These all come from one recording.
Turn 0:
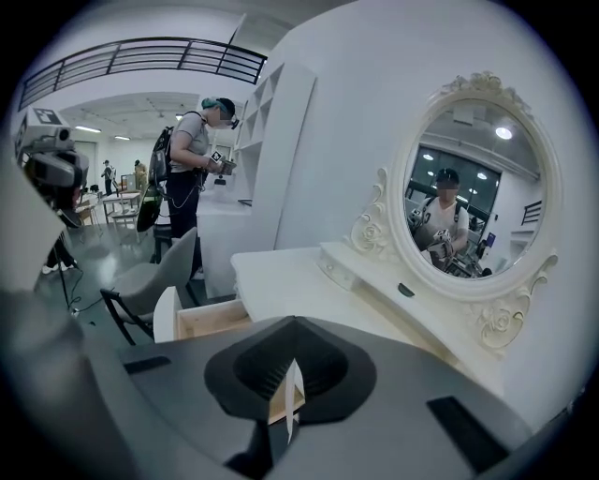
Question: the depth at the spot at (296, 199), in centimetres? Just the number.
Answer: 93.7

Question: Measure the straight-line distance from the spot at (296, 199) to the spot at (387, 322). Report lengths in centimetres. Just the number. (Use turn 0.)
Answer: 85.3

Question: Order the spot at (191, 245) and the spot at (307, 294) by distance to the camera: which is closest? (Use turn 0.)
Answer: spot at (307, 294)

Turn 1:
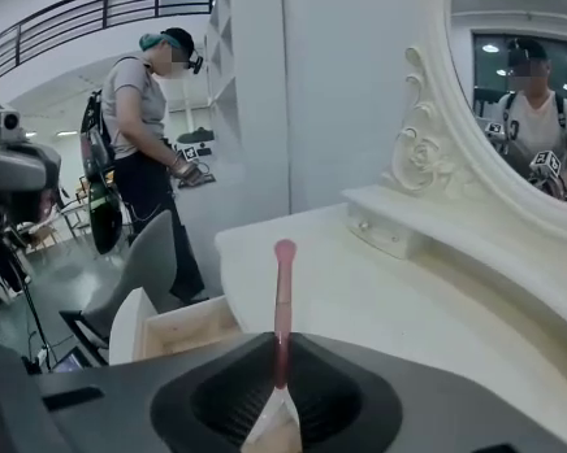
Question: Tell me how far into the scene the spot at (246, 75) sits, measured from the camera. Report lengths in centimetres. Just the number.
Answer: 77.4

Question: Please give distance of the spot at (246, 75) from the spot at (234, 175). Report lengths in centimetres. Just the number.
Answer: 51.9

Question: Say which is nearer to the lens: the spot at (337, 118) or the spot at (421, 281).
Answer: spot at (421, 281)

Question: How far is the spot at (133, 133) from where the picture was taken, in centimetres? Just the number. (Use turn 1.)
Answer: 61.9

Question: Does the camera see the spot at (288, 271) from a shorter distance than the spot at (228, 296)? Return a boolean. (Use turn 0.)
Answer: true

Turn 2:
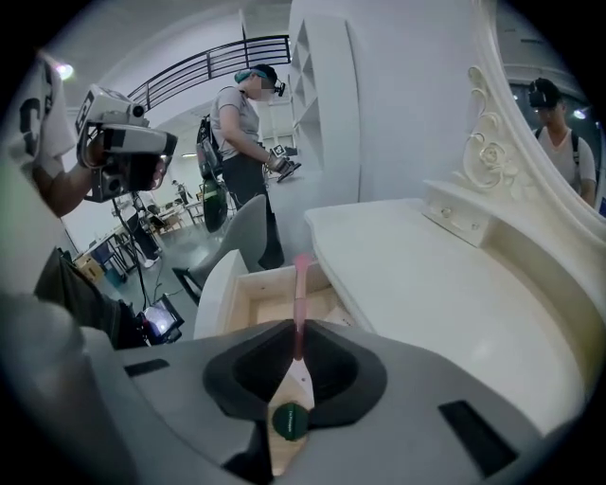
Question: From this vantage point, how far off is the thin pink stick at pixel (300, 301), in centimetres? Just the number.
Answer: 12.3

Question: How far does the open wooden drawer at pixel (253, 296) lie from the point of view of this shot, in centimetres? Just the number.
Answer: 31.9

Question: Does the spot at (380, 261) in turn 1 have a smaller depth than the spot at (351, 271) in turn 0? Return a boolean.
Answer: true

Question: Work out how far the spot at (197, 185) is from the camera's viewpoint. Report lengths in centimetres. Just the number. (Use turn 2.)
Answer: 348.5

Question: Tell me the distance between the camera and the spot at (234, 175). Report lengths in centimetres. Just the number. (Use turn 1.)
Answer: 108.1

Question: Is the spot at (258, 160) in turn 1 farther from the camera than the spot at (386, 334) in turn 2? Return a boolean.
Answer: true

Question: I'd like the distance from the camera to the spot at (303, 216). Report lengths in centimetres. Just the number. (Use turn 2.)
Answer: 95.2

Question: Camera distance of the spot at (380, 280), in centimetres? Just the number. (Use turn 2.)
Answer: 16.8

